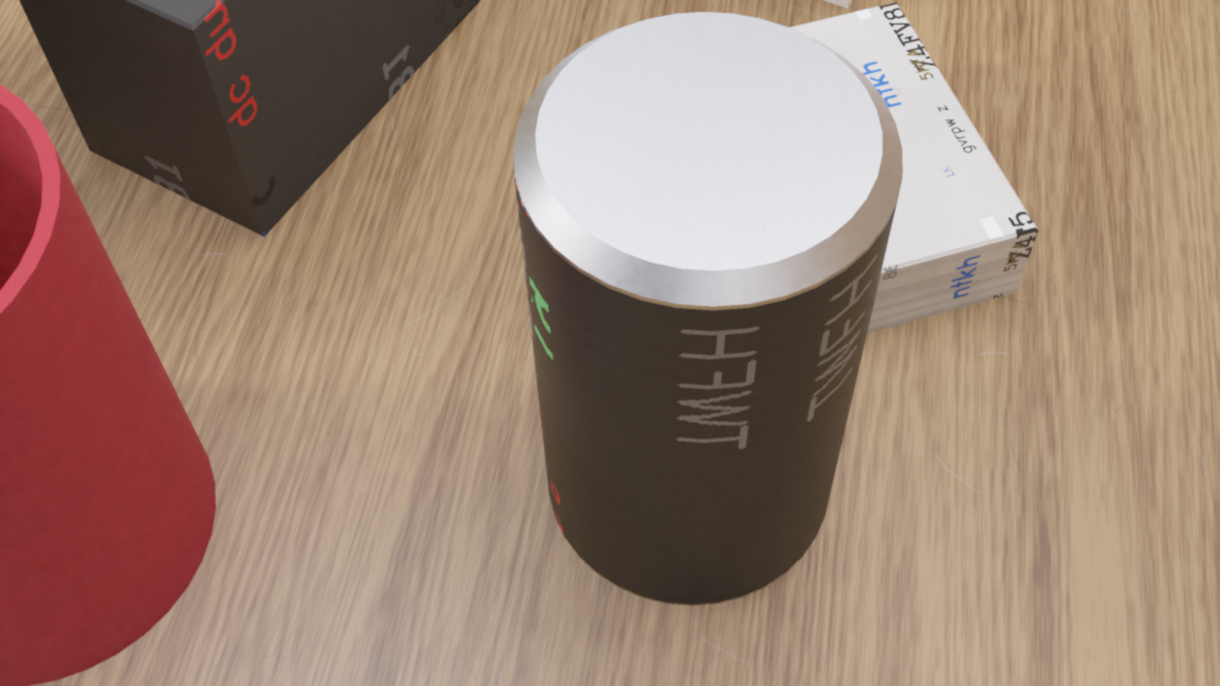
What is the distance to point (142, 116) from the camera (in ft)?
1.214

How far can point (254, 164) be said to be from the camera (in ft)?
1.203

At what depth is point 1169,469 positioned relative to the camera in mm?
342

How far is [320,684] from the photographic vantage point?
0.315 meters

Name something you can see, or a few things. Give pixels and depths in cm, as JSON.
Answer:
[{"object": "can", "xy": [700, 292], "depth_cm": 22.5}]

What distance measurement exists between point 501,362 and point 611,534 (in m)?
0.075

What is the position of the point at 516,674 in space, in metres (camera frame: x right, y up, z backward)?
(-0.021, -0.073, -0.316)

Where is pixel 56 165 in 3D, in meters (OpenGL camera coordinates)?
(-0.097, 0.031, -0.253)

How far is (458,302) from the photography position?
1.224 ft

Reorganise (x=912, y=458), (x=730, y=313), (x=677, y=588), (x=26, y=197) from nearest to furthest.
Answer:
(x=730, y=313), (x=26, y=197), (x=677, y=588), (x=912, y=458)

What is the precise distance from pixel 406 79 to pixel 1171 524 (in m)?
0.238

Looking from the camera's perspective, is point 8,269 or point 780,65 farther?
point 8,269

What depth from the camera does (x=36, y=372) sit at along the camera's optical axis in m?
0.250

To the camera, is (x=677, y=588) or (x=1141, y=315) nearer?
(x=677, y=588)

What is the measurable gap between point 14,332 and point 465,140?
18.3 cm

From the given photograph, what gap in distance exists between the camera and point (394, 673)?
0.316 m

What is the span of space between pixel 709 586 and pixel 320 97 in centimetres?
16.8

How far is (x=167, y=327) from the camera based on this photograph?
0.370 m
